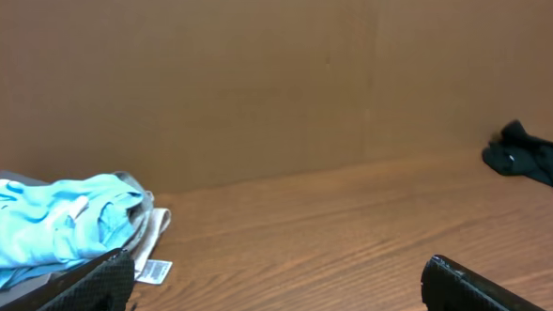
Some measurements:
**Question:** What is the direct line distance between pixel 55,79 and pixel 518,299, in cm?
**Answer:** Around 60.1 centimeters

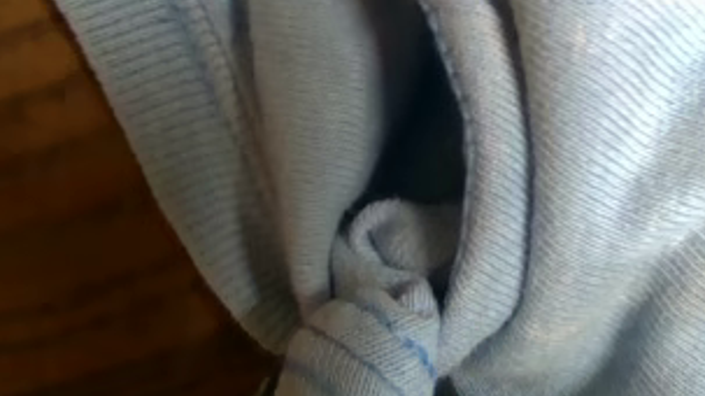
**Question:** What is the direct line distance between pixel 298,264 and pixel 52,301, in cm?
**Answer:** Around 3.3 centimeters

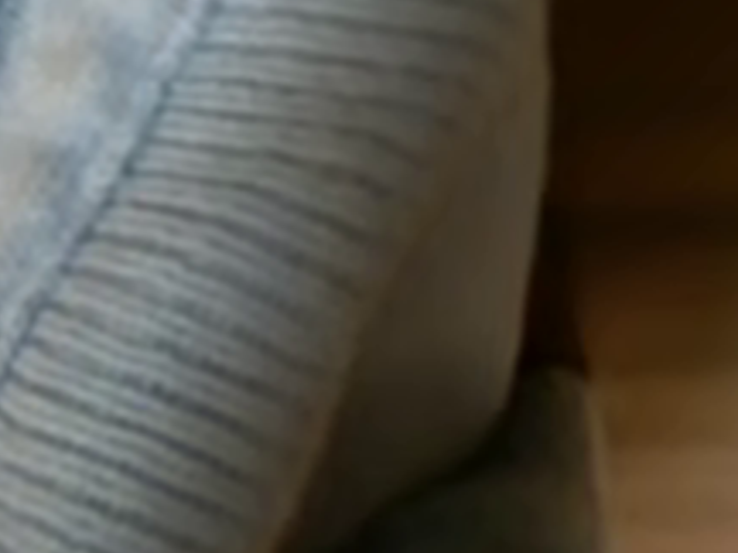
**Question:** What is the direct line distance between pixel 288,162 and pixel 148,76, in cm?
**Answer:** Around 1.2 centimeters

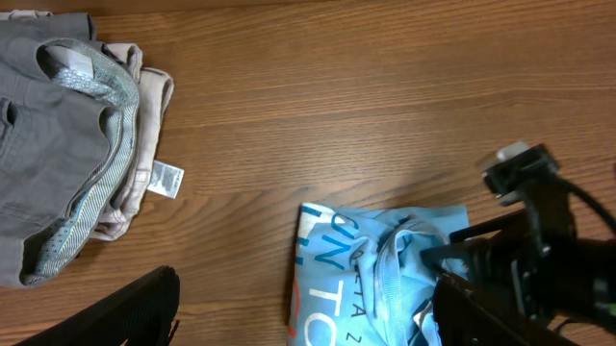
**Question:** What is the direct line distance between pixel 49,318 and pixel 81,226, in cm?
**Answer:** Around 14.5 centimeters

